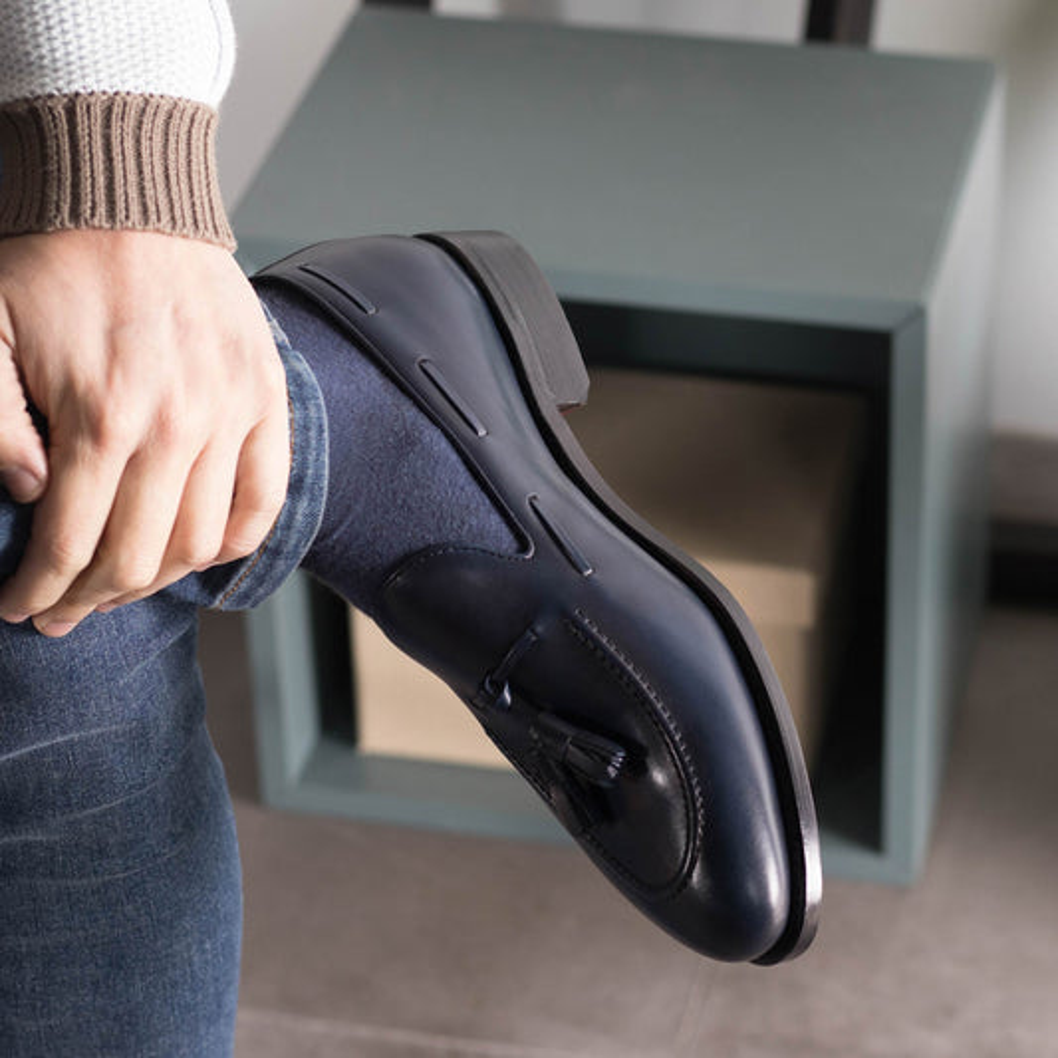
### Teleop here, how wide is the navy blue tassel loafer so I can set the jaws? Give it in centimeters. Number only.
9.6

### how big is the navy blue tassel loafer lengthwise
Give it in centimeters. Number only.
29.4

